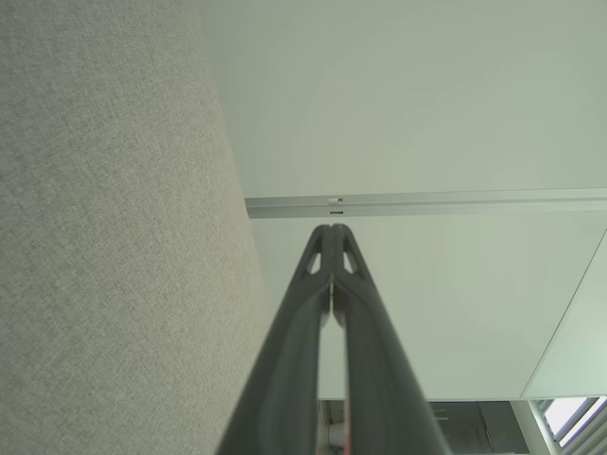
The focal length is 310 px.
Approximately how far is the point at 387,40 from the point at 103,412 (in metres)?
0.667

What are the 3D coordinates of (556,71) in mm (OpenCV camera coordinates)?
(497, -307, 548)

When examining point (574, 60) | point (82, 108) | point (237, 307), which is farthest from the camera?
point (574, 60)

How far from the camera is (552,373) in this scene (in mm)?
1034

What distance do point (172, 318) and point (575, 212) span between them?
3.003ft

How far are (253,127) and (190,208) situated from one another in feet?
1.517

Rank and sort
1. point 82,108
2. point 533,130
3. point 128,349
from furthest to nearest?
point 533,130, point 128,349, point 82,108

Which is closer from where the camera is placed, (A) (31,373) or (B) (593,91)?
(A) (31,373)

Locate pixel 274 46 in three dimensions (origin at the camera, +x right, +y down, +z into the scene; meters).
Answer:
(-0.057, -0.362, 0.599)

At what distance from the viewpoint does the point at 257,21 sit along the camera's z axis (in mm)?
576

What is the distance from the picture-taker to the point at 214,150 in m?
0.349

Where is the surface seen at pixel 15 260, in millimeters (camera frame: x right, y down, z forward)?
(-129, 15, 141)

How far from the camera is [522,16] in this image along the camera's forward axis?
506 millimetres

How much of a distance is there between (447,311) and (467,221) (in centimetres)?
33.2

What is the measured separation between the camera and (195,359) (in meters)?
0.292

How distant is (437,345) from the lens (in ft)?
3.371

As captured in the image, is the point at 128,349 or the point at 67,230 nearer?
the point at 67,230

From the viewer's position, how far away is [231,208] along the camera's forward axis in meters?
0.393

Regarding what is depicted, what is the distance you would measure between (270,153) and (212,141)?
397mm

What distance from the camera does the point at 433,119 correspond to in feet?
2.098

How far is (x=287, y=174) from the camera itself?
2.511ft

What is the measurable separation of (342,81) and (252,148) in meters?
0.256

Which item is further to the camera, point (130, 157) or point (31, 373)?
point (130, 157)
